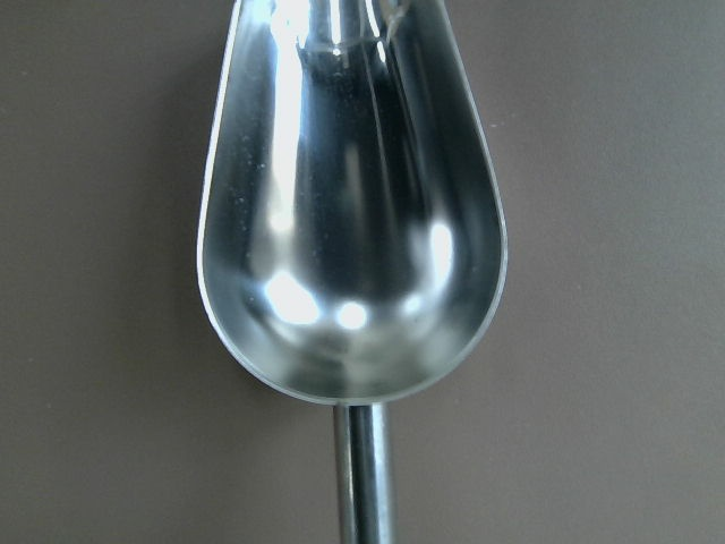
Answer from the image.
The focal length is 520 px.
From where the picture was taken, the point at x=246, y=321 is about 17cm away.
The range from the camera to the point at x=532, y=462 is 21cm.
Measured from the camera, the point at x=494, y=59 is 20cm away.
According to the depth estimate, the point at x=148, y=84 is 21cm from the camera.
